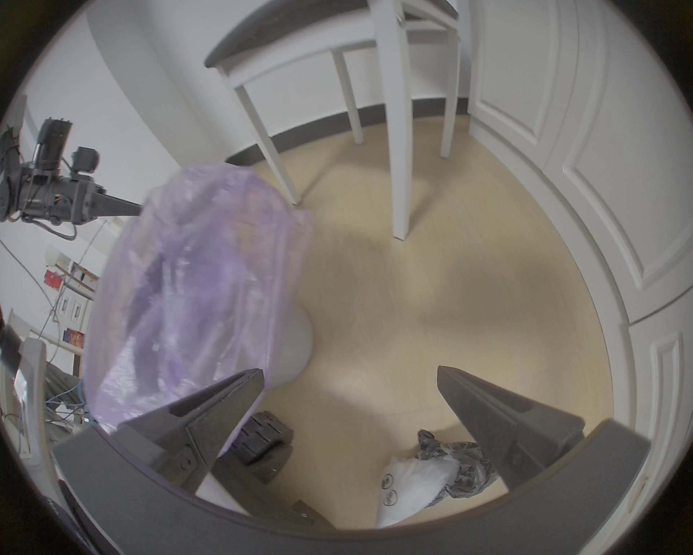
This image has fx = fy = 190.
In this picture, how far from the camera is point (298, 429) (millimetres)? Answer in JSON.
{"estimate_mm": 265}
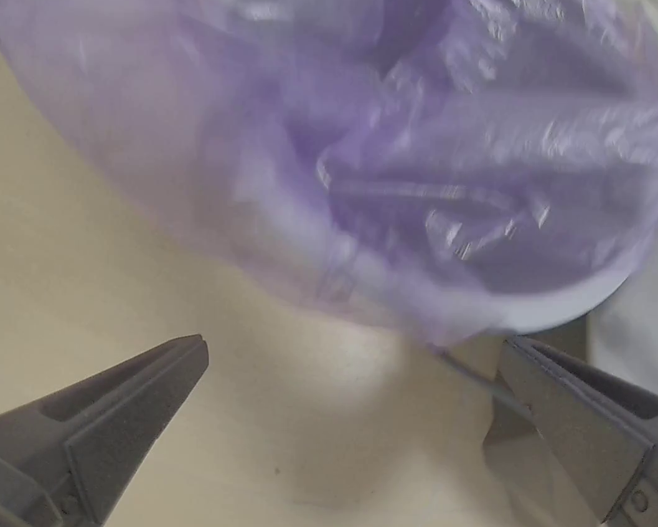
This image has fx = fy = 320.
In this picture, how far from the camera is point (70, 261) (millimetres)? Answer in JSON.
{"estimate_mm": 301}
